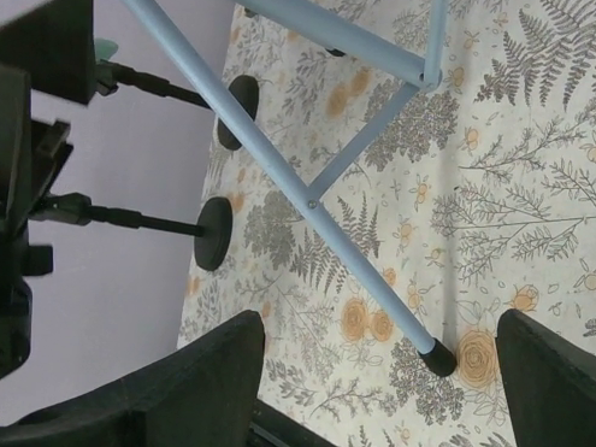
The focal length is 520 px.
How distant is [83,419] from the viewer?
73 millimetres

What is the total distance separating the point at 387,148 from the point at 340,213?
0.084m

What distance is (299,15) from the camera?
0.317m

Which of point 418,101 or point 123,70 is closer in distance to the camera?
point 418,101

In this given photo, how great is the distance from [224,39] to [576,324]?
833mm

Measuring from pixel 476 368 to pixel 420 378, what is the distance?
0.056 m

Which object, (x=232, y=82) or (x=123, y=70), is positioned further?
(x=232, y=82)

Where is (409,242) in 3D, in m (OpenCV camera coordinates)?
(0.093, 0.016, 0.421)

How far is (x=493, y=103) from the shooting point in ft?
1.211

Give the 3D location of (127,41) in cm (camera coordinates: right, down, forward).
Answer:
(-26.2, -28.4, 88.5)

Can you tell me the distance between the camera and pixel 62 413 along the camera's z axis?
0.080 metres

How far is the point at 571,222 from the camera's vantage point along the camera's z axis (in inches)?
11.61

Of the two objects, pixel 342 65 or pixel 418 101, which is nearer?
pixel 418 101

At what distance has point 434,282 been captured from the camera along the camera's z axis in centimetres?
38.8

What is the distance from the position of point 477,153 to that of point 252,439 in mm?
404

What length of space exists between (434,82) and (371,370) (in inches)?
9.37

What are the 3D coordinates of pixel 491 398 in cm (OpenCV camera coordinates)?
(12.7, 11.5, 32.1)

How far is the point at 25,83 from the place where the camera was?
10.41 inches

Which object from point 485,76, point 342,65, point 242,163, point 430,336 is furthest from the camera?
point 242,163

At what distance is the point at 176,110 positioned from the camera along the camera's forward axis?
91.8cm

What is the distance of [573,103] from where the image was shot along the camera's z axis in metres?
0.309

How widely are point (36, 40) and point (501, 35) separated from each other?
0.305m

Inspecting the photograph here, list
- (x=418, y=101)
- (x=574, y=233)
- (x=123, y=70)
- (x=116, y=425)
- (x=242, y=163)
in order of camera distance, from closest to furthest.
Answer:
1. (x=116, y=425)
2. (x=574, y=233)
3. (x=418, y=101)
4. (x=123, y=70)
5. (x=242, y=163)
